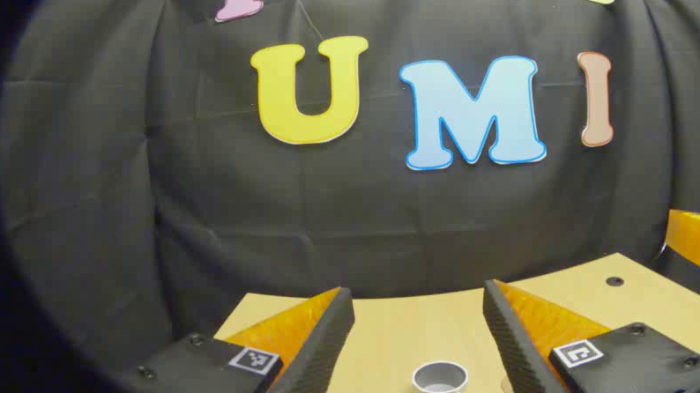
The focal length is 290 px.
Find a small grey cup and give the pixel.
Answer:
(441, 384)

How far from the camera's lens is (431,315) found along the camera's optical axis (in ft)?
2.221

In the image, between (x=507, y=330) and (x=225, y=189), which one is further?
(x=225, y=189)

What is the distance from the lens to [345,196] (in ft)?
2.576

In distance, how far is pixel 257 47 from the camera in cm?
75.8

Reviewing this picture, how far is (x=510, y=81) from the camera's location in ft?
2.050

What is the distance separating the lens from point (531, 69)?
60.2 cm

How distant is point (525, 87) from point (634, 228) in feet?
2.317

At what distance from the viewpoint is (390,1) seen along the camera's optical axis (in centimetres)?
64.7

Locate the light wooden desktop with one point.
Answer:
(405, 337)

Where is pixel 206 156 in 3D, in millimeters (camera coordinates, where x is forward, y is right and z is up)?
(853, -486, 131)

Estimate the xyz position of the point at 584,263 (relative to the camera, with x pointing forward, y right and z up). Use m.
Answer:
(0.685, 0.762, -0.298)

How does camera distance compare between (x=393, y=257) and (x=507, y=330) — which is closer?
(x=507, y=330)

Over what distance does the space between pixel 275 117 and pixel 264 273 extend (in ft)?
1.833

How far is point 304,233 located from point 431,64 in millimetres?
660

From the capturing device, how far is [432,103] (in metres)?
0.688

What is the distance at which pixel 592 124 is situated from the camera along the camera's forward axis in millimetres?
579

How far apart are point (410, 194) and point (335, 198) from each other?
8.20 inches
